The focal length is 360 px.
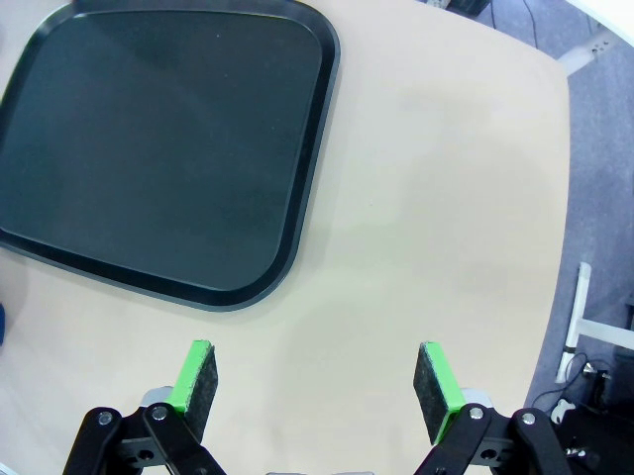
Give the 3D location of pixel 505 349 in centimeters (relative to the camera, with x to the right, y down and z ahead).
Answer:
(17.2, 9.6, 28.8)

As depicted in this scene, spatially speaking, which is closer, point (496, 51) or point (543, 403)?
point (496, 51)

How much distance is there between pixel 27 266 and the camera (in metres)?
0.263

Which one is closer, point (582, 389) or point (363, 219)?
point (363, 219)

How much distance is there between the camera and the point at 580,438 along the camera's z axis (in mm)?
1005

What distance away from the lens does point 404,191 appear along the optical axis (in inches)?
11.11

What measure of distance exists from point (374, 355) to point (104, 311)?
9.17 inches

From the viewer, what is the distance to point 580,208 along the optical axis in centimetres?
121.8

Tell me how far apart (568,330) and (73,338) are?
63.33 inches

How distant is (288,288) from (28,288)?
258 millimetres

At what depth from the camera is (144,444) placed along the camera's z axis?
0.082 meters

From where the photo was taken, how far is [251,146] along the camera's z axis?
0.272 m

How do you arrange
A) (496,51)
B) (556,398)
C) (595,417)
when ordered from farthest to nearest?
(556,398) > (595,417) > (496,51)

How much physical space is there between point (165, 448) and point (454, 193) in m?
0.277

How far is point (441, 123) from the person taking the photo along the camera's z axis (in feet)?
0.936

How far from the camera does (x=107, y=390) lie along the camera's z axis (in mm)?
266

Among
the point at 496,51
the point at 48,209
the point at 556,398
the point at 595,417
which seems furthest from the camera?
the point at 556,398

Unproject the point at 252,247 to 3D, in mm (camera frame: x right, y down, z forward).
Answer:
(-50, 2, 270)

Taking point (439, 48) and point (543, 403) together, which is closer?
point (439, 48)

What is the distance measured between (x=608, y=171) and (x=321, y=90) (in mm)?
1667

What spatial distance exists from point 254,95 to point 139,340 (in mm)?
226

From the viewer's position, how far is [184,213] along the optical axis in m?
0.268

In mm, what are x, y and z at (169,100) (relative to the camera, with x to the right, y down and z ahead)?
(-126, -123, 269)
